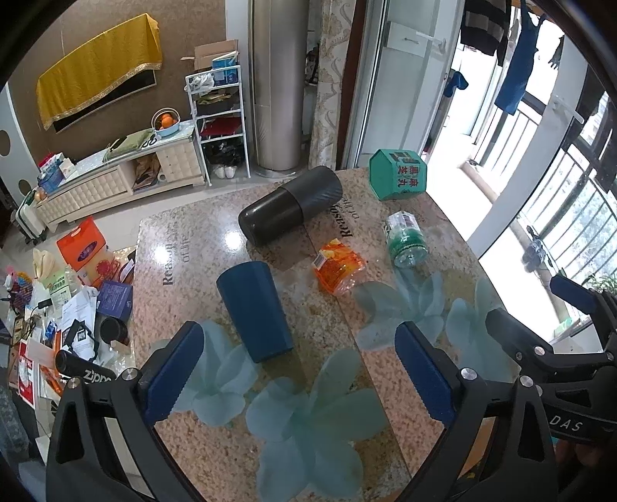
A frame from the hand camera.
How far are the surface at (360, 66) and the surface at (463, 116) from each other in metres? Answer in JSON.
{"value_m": 1.28}

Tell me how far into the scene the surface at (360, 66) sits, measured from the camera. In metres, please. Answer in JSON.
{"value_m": 1.06}

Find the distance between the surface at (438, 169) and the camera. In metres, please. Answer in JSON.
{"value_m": 1.94}

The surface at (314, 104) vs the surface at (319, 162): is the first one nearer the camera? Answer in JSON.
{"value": true}

